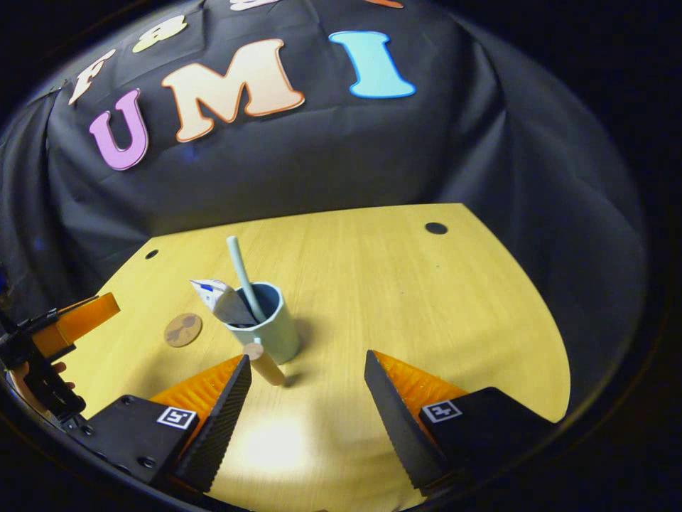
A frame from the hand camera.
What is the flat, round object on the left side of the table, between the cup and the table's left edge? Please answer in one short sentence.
It is a round brown coaster-like disc with a dark design on it.
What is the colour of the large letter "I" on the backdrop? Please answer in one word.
Blue
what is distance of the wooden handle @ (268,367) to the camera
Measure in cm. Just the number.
19.2
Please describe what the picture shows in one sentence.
The picture shows a fisheye view of a gripper with black and orange fingers above a light wooden table holding a pale blue-green cup with items in it, with colourful letters on a black cloth backdrop behind.
